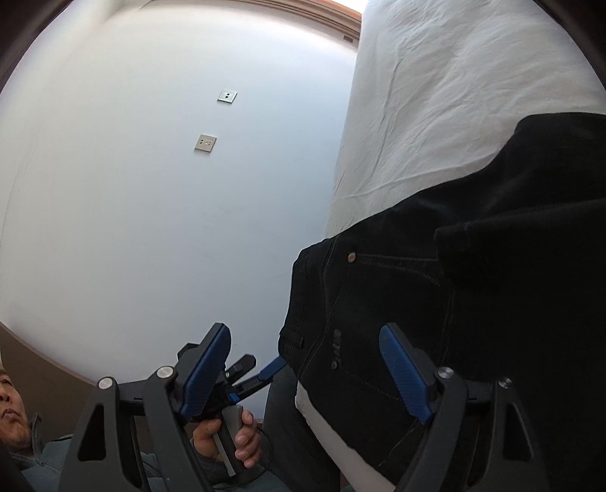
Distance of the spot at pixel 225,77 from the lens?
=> The depth is 1056 millimeters.
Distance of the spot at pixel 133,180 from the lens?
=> The depth is 950 millimeters.
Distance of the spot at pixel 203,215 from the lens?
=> The depth is 1086 millimeters.
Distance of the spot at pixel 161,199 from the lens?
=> The depth is 1012 millimeters.
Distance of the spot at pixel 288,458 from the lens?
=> The depth is 282 millimeters.
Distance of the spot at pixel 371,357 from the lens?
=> The depth is 182 millimeters.
